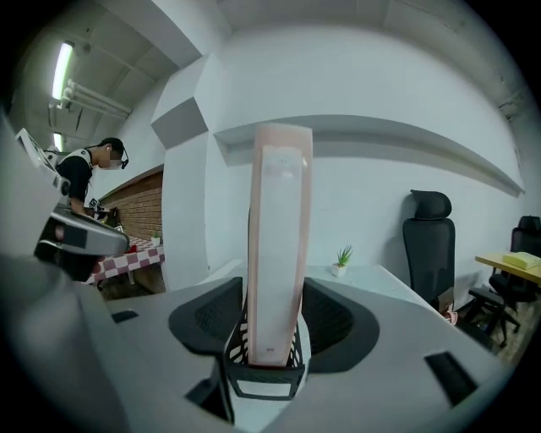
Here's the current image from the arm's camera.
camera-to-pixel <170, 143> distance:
66cm
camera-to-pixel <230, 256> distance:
77cm
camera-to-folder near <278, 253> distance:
9cm
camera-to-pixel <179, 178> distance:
66cm
